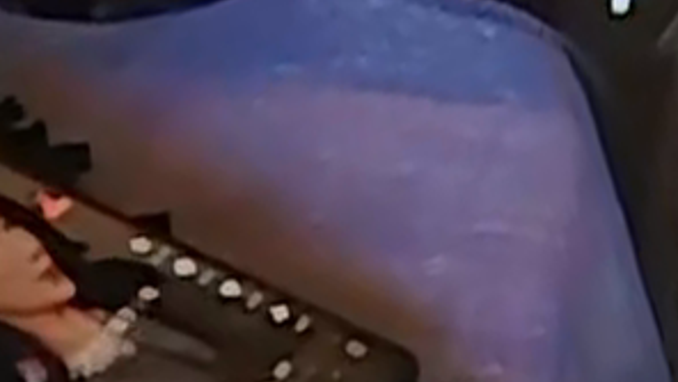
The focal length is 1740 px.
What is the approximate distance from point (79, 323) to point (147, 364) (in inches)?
0.81

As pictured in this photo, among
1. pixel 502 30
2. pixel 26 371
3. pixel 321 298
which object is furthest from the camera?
pixel 502 30

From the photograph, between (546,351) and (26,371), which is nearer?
(26,371)

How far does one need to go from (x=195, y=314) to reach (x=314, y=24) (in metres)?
0.19

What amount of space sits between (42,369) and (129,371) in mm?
21

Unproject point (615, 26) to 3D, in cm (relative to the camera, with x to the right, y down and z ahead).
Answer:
(19.3, -11.5, 121.3)

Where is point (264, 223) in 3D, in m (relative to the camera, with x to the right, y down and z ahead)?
(-0.021, 0.009, 0.490)

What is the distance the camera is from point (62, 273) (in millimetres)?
438

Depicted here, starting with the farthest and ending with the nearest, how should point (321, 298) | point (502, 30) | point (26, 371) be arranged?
point (502, 30) → point (321, 298) → point (26, 371)

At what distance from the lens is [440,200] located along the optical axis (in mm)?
524

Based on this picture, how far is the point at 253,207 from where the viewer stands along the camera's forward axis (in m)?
0.50

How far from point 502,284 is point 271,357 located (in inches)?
3.42

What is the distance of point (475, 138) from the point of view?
1.824 feet

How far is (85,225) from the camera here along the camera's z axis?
1.495 feet

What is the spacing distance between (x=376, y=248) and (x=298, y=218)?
0.03 meters

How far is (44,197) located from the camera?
45.8cm

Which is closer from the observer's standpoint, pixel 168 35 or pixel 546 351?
pixel 546 351

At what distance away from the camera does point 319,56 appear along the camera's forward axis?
586 millimetres

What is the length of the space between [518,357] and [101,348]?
0.11 meters

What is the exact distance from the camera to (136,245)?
1.485 feet

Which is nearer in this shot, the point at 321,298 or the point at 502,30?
the point at 321,298

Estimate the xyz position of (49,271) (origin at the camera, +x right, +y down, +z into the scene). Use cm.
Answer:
(-7.3, 2.0, 43.8)

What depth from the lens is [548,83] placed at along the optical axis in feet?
1.93
